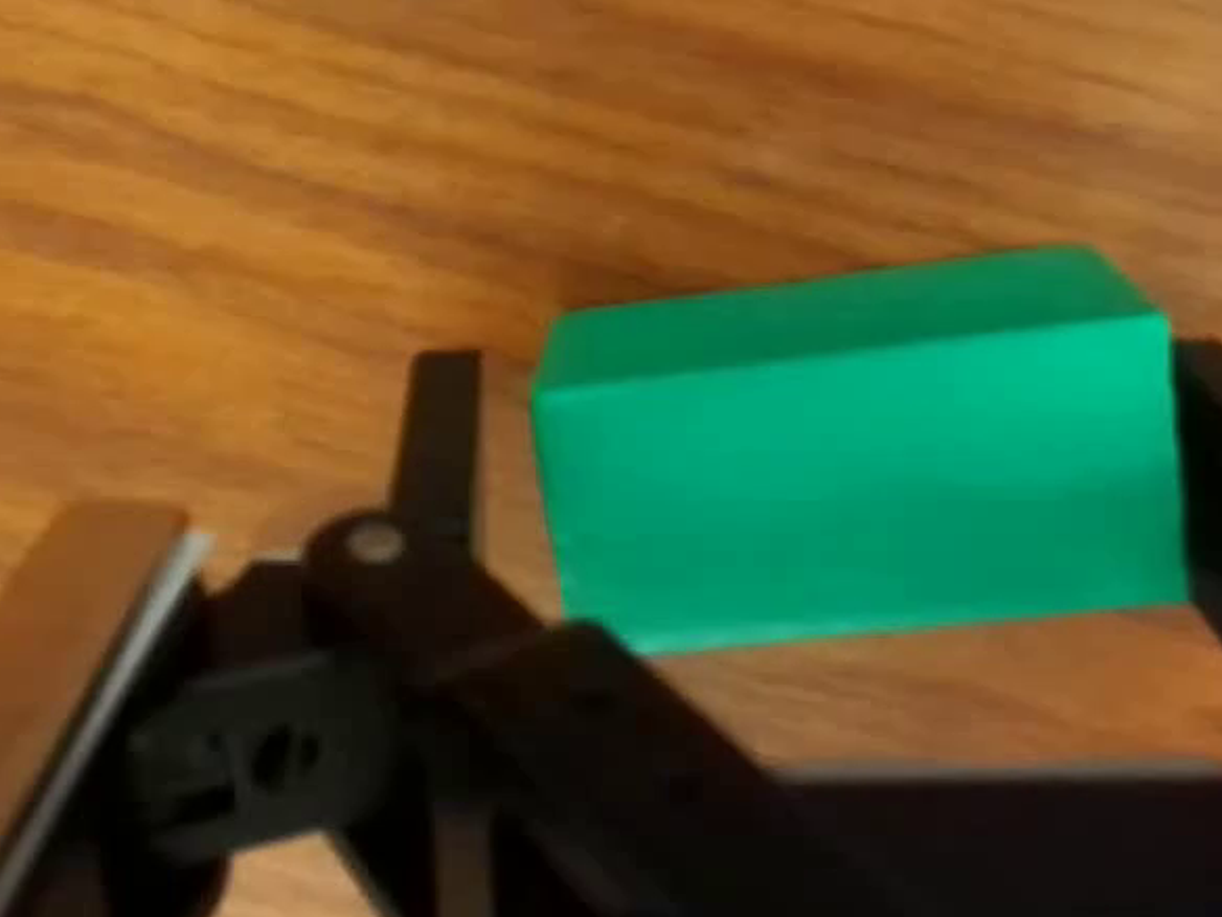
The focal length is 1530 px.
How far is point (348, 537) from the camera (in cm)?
11.9
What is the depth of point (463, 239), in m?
0.193
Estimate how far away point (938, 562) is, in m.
0.148
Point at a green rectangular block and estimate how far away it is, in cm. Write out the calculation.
Position in the image: (863, 488)
Endpoints: (538, 484), (1177, 419)
Size in pixels = sqrt((1177 - 538)^2 + (484 - 419)^2) = 642 px
Actual size: about 6.1 cm
Distance = focal length * actual size / size in pixels = 1530 * 6.1 / 642 = 14.5 cm
